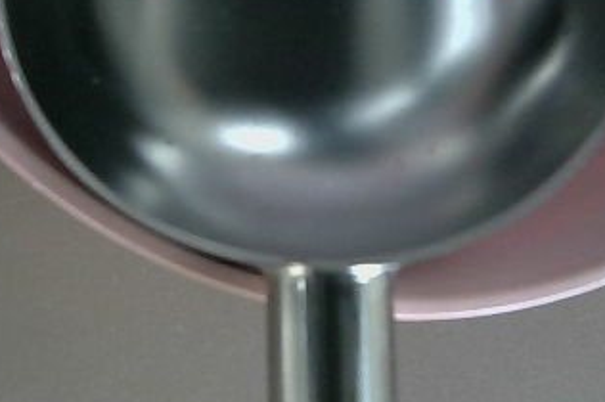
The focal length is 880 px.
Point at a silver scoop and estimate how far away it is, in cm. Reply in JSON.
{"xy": [320, 4], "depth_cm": 14.6}
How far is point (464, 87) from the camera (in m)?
0.142
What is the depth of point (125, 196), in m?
0.132
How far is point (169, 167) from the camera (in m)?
0.136
